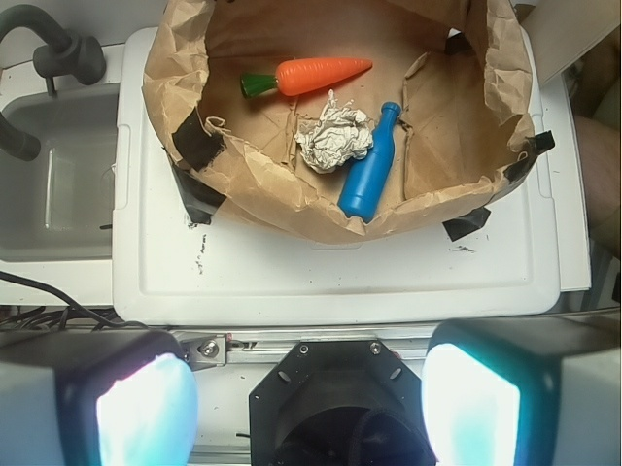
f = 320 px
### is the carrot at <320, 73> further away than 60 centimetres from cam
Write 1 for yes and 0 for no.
0

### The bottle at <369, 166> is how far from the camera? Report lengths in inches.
10.5

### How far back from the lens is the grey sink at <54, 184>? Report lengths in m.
0.372

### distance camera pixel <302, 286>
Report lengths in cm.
28.8

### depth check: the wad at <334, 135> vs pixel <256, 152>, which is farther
wad at <334, 135>

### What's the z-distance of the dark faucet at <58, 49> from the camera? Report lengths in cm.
28.5

